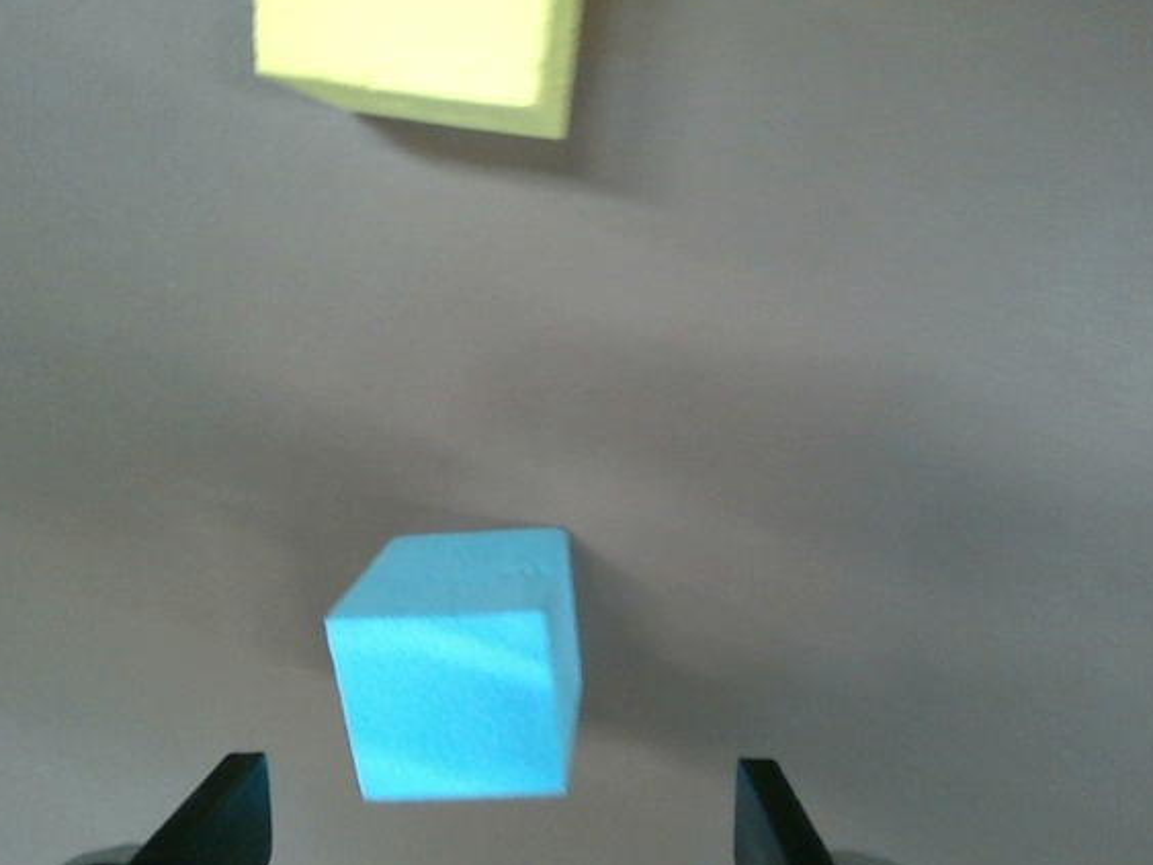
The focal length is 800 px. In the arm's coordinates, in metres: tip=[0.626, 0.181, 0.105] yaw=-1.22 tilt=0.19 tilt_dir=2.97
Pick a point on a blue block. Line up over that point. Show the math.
Blue block: pixel (455, 642)
Where the gripper would land: (535, 666)
Offset right in the image ~ -0.021 m
Offset up in the image ~ 0.007 m
Image right, in the arm's axes = (cos(yaw), sin(yaw)) = (cos(-1.22), sin(-1.22)) = (0.344, -0.939)
Image up, in the arm's axes = (-sin(yaw), cos(yaw)) = (0.939, 0.344)
Move = offset right * image right + offset up * image up = -0.021 * (0.344, -0.939) + 0.007 * (0.939, 0.344) = (-0.001, 0.022) m
Target = tip + move = (0.626, 0.181) + (-0.001, 0.022) = (0.625, 0.203) m
Distance to move = sqrt((-0.001)**2 + 0.022**2) = 0.022 m
Lined up already (within 0.02 m)? 0.022 >= 0.02, so no
